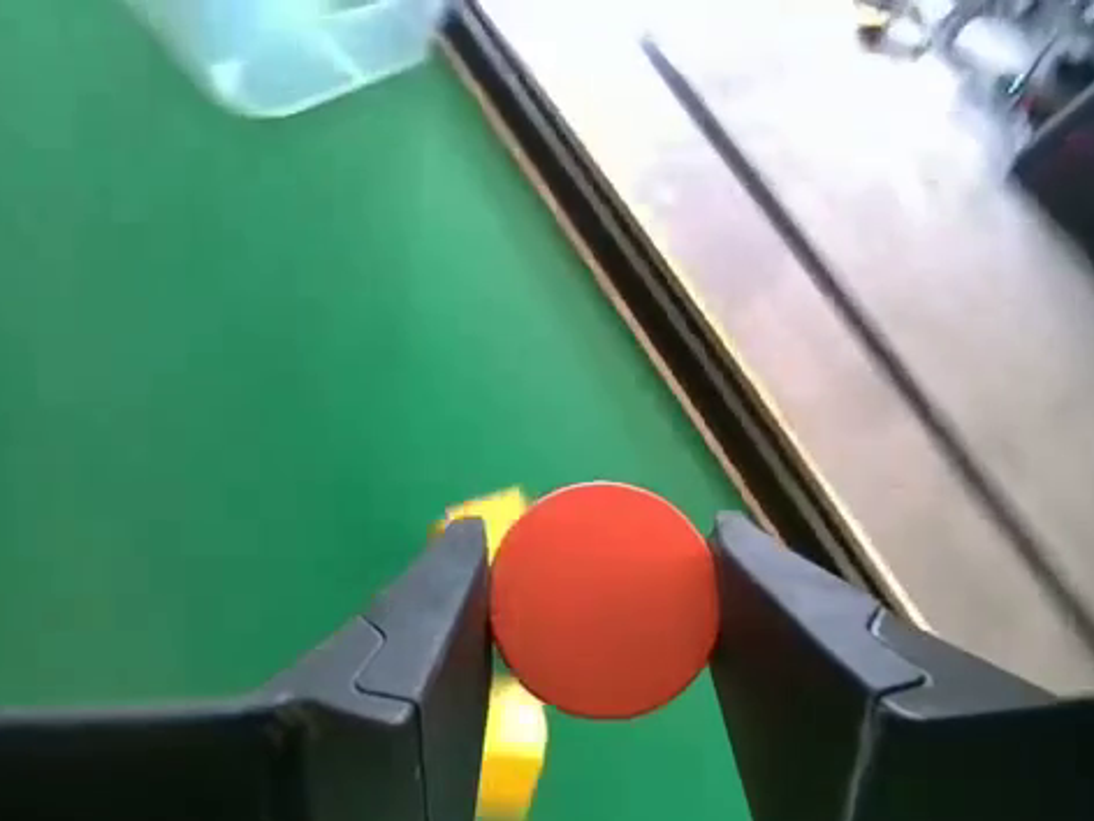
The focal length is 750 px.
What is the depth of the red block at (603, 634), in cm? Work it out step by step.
True span ≈ 2.8 cm
Opposite edges: (603, 483), (603, 717)
Span in the image = 717 - 483 = 234 px
Depth = focal length × true span / span in the image = 750 × 2.8 / 234 = 9.0 cm
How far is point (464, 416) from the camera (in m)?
0.311
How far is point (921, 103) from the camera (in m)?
2.348
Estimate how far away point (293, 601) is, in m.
0.255
